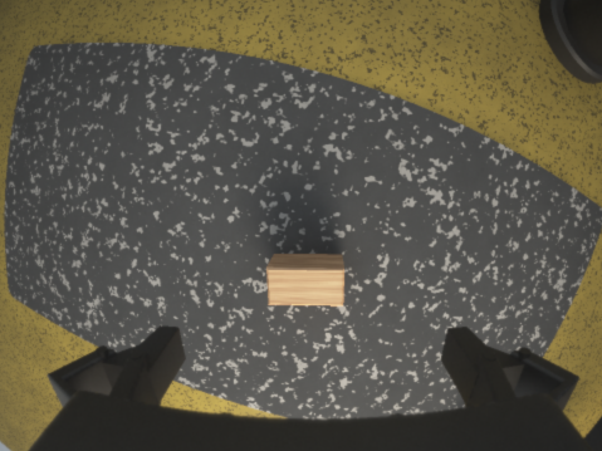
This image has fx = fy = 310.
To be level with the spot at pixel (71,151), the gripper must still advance 4.5 inches.
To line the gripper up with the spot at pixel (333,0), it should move 0.5 inches to the right and 7.2 inches up.
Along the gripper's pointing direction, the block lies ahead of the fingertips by 2.9 inches.
